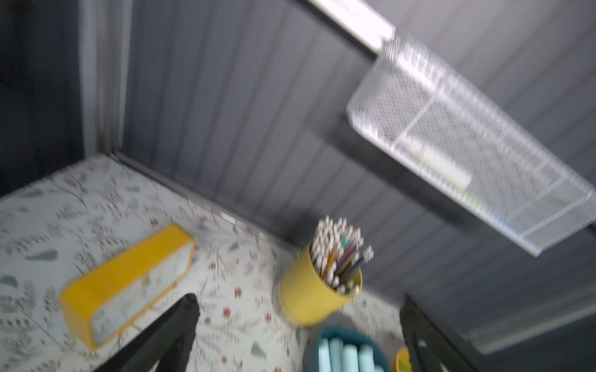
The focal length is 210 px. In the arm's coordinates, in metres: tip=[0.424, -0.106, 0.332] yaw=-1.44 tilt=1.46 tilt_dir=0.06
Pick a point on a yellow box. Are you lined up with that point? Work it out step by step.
Yellow box: at (110, 296)
Going straight down, the gripper lands: below the picture
Gap right in the picture ~ -0.111 m
Gap up in the picture ~ 0.078 m
Picture right, in the arm's axes = (cos(yaw), sin(yaw)) = (cos(-1.44), sin(-1.44)) = (0.130, -0.991)
Picture up, in the arm's axes = (-sin(yaw), cos(yaw)) = (0.991, 0.130)
Move = gap right * picture right + gap up * picture up = -0.111 * (0.130, -0.991) + 0.078 * (0.991, 0.130) = (0.063, 0.120) m
New position = tip + move = (0.424, -0.106) + (0.063, 0.120) = (0.487, 0.014) m
Length of the move = sqrt(0.063**2 + 0.120**2) = 0.136 m
Lined up (within 0.02 m)? 0.136 >= 0.02, so no
